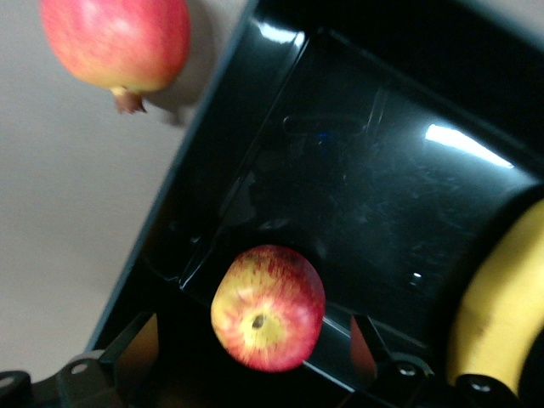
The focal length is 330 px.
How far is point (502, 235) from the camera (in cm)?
21.9
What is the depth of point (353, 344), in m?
0.147
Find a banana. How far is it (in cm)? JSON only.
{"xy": [497, 326], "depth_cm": 19.4}
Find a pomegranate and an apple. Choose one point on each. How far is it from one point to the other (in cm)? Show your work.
Pomegranate: at (125, 47), depth ≈ 16.7 cm
Apple: at (269, 299), depth ≈ 18.5 cm
Gap in the image plane ≈ 15.2 cm
Depth gap = 18.5 - 16.7 = 1.8 cm
Total distance = sqrt(gap in the image plane^2 + depth gap^2) = sqrt(15.2^2 + 1.8^2) = 15.3 cm
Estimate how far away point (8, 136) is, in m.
0.265
